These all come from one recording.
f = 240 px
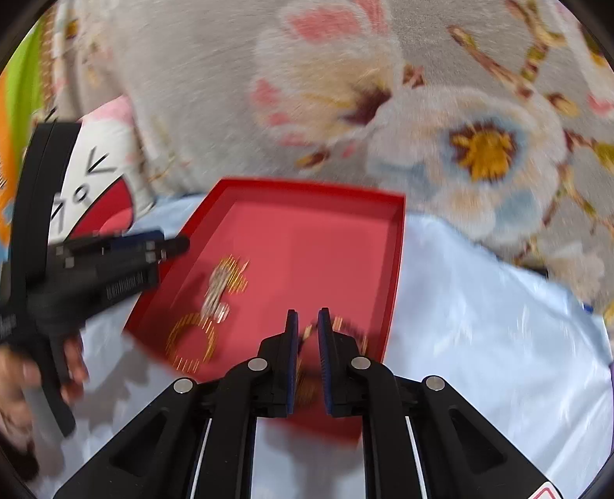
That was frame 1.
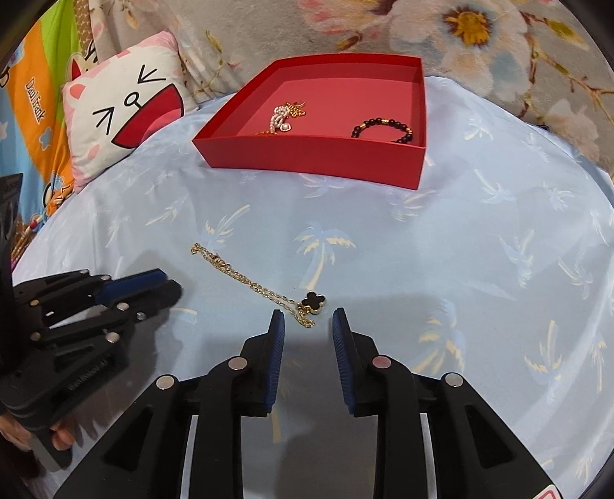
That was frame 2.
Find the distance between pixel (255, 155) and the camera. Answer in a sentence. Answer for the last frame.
Along the camera's viewing axis, pixel (255, 155) is 22.6 cm out.
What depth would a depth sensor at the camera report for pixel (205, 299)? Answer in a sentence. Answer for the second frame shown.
Seen from the camera, pixel (205, 299) lies at a depth of 15.1 cm.
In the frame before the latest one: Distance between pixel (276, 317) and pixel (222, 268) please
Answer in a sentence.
From pixel (276, 317) to pixel (222, 268) it is 9.1 cm.
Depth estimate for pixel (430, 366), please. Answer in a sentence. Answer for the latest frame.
Looking through the camera, pixel (430, 366) is about 10.5 cm away.
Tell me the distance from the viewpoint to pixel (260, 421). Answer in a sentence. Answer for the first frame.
The distance from the camera to pixel (260, 421) is 16.9 cm.
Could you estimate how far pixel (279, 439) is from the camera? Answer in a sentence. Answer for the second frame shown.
Pixel (279, 439) sits 9.2 cm from the camera.
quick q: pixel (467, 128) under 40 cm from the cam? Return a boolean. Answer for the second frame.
true
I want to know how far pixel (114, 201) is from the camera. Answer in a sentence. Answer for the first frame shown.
From the lens, pixel (114, 201) is about 37.0 cm away.
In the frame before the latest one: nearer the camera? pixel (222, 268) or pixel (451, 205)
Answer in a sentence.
Between pixel (222, 268) and pixel (451, 205), the lens is nearest to pixel (451, 205).
